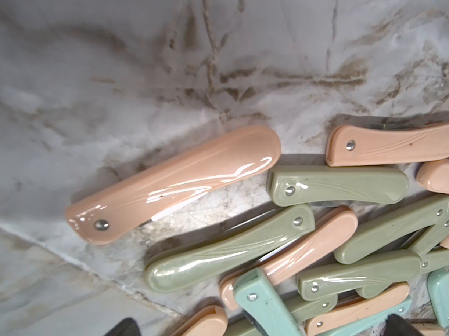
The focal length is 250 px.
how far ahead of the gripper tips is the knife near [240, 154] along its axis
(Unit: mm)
Along where the gripper points, the separation between its tips and the knife near [240, 154] is 47 mm.
